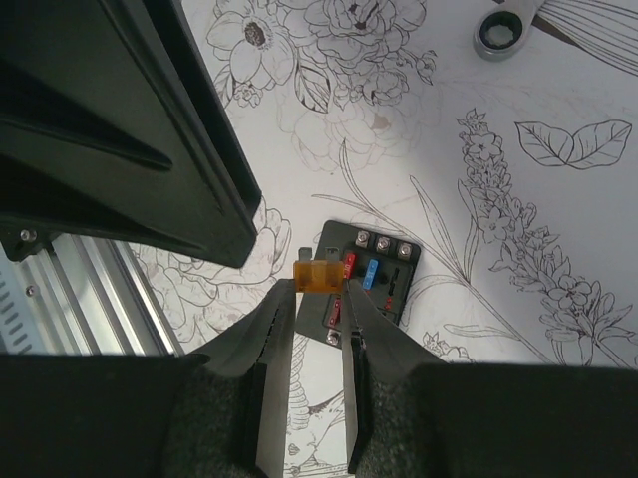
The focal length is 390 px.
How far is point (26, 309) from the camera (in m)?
0.356
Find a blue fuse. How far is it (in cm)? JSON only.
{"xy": [373, 264], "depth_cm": 24.9}
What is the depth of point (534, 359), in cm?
24.6
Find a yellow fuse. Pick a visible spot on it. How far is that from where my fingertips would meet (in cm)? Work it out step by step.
Where the fingertips would meet: at (307, 288), depth ≈ 14.9 cm
Yellow fuse: at (315, 276), depth ≈ 14.5 cm
Ahead = object depth − fingertip depth = 14.5 − 14.9 = -0.4 cm
Right of the fingertips ≈ 0.3 cm
Down from the fingertips ≈ -0.5 cm
Straight-line distance = √(ahead² + right² + down²) = √((-0.4)² + 0.3² + (-0.5)²) = 0.7 cm
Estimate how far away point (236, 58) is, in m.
0.317
